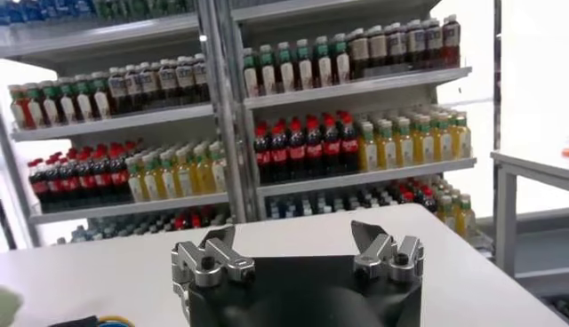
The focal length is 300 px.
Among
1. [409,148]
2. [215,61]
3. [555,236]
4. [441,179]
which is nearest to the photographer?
[215,61]

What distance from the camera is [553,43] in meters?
1.405

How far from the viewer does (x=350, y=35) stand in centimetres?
115.0

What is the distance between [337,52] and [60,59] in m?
1.315

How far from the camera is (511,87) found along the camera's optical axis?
1.451m

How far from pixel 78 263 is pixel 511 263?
4.438 feet

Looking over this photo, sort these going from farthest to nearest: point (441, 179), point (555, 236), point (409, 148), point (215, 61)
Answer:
point (555, 236) → point (441, 179) → point (409, 148) → point (215, 61)

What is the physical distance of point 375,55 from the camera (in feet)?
3.735

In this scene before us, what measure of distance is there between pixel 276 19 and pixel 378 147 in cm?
66.0

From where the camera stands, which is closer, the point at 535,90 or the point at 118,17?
the point at 118,17

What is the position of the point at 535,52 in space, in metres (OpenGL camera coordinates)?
(1.200, 0.552, -1.417)

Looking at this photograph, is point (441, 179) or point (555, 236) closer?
point (441, 179)

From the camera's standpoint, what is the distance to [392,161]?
46.53 inches

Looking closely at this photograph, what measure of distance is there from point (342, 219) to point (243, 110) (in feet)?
2.352

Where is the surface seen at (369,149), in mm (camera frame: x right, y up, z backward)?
(325, 68, -1173)

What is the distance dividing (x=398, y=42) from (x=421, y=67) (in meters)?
0.142

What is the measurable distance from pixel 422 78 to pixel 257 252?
941 mm

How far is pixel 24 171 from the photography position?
1.941 m

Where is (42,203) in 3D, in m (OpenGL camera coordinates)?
(-1.071, -0.161, -1.276)

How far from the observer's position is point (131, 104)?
1.222m

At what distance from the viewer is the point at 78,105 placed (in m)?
1.226

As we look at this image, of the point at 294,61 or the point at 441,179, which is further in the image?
the point at 441,179

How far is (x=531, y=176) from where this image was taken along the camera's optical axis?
0.882 m
